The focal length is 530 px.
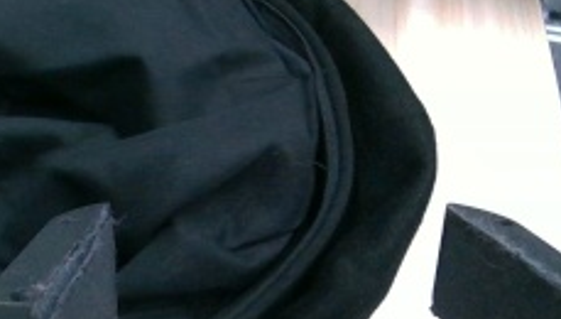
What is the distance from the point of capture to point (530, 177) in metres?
0.236

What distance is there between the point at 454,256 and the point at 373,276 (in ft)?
0.197

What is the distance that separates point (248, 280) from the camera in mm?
147

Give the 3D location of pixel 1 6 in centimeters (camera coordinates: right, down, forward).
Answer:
(-9.0, -5.0, 16.9)

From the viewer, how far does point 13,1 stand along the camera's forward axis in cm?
16.9

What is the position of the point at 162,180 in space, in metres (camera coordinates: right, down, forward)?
(-0.031, 0.006, 0.139)

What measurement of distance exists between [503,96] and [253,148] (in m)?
0.160

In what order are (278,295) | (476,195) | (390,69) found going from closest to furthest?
(278,295), (390,69), (476,195)

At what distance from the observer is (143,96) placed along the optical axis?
0.525 ft

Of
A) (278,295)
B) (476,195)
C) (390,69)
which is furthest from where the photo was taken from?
(476,195)

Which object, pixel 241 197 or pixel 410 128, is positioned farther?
pixel 410 128

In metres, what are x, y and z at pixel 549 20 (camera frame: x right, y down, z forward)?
(0.631, -0.322, 1.347)

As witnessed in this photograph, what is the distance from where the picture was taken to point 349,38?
0.199 meters

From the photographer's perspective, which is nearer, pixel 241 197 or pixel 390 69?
pixel 241 197

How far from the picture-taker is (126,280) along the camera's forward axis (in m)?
0.137

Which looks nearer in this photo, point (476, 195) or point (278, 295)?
point (278, 295)

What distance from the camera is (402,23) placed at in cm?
28.0

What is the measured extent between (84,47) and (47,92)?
0.83 inches

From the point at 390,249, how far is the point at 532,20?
192 millimetres

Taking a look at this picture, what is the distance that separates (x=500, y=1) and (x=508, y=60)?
43 mm

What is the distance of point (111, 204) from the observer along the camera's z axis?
0.451ft

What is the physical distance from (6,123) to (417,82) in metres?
0.180

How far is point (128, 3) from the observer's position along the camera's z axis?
168 mm
